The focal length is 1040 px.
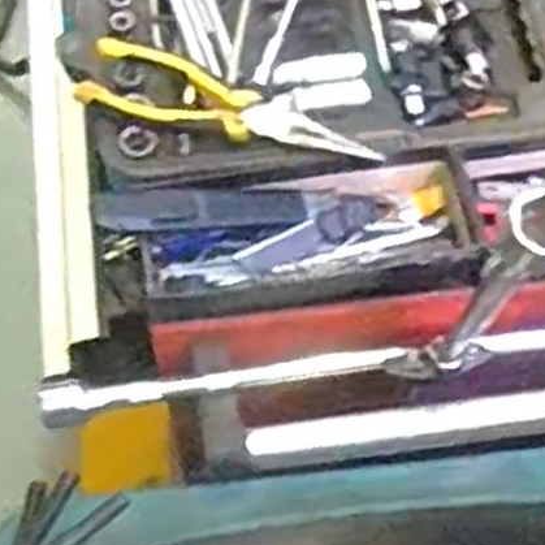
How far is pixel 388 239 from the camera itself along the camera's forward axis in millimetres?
679

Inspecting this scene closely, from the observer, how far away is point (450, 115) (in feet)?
2.269

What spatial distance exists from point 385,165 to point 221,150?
108 millimetres

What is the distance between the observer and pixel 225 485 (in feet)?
2.138

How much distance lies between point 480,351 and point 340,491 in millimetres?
125

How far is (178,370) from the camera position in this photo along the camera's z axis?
0.657 meters

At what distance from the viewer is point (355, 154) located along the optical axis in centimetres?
66.3

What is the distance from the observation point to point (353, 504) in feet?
2.164

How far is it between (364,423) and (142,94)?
255 mm

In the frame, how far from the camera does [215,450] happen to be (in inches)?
25.60

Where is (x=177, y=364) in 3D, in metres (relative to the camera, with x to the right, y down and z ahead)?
(-0.059, 0.057, 0.656)

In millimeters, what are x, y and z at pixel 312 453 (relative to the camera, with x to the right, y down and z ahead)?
(26, 113, 657)

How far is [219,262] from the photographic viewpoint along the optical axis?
0.659 metres

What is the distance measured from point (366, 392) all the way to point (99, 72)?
270mm

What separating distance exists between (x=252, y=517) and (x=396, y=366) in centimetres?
12.8

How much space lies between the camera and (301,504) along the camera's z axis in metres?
0.658

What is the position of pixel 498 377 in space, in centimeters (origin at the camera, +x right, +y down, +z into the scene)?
(14.5, 6.7, 66.4)

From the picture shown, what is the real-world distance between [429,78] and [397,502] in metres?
0.280
